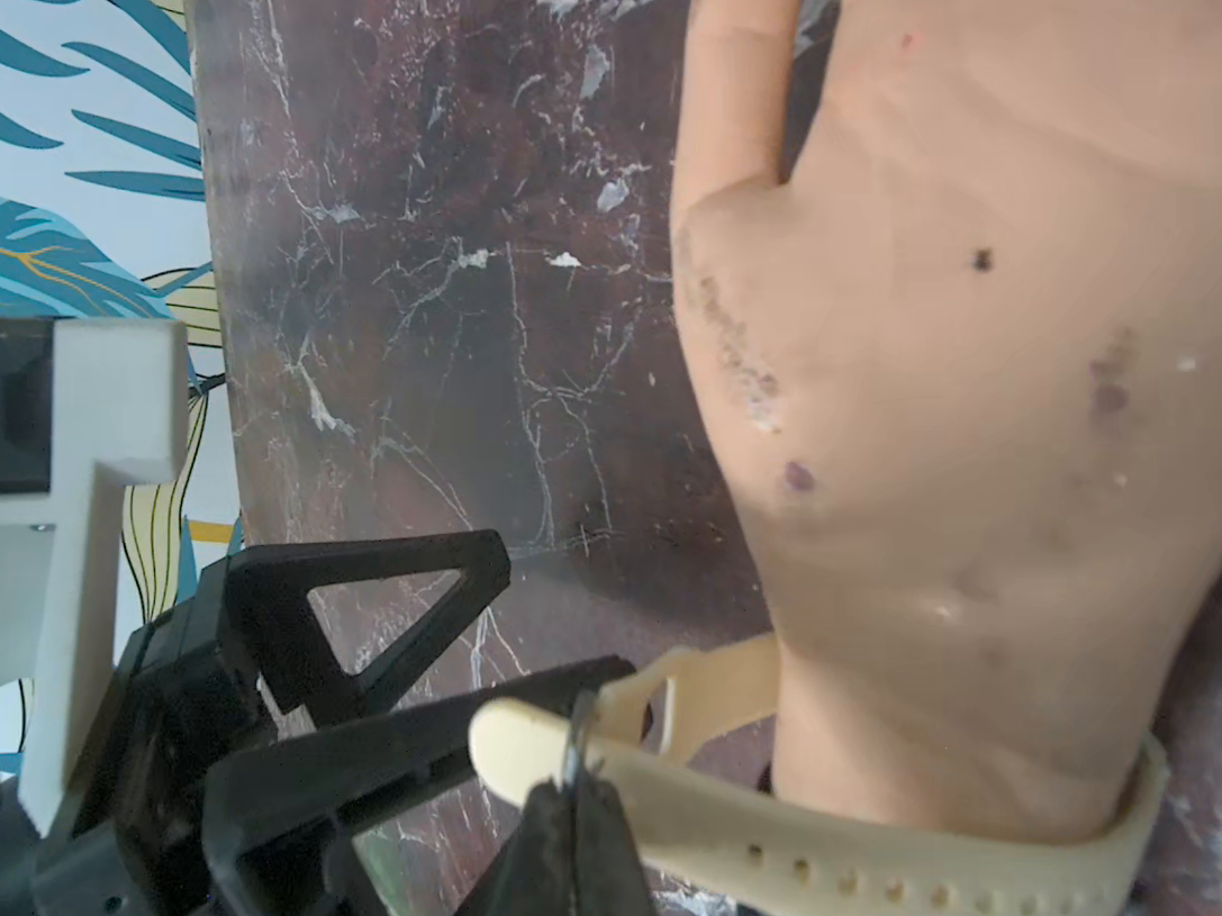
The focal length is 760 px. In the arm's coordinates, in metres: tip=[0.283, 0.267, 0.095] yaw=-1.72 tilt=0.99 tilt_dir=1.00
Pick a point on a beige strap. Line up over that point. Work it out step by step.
Beige strap: at (887, 883)
Spot straight below the gripper: (785, 716)
Error right in the image ≈ 0.024 m
Error up in the image ≈ -0.007 m
Image right, in the arm's axes = (cos(yaw), sin(yaw)) = (cos(-1.72), sin(-1.72)) = (-0.149, -0.989)
Image up, in the arm's axes = (-sin(yaw), cos(yaw)) = (0.989, -0.149)
Move = error right * image right + error up * image up = 0.024 * (-0.149, -0.989) + (-0.007) * (0.989, -0.149) = (-0.010, -0.023) m
Target = tip + move = (0.283, 0.267) + (-0.010, -0.023) = (0.273, 0.244) m
Distance to move = sqrt((-0.010)^2 + (-0.023)^2) = 0.025 m
Lined up to begin with (within 0.02 m)? 0.025 >= 0.02, so no
